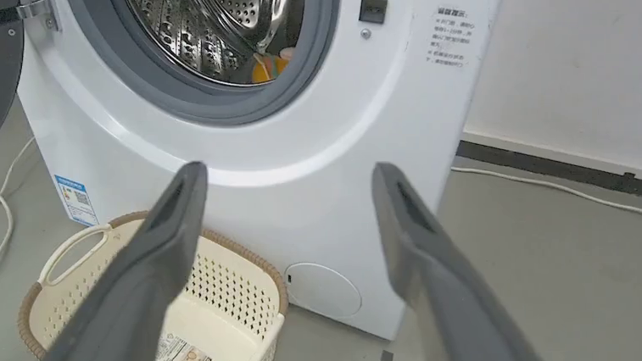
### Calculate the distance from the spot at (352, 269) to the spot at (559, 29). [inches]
Approximately 24.0 in

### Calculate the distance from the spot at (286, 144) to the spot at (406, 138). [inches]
Approximately 5.7 in

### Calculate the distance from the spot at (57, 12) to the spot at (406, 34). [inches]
Approximately 16.9 in

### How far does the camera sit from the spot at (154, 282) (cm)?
Approximately 7.6 cm

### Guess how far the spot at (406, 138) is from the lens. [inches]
Approximately 16.1 in

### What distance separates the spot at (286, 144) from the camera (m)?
Approximately 0.483 m

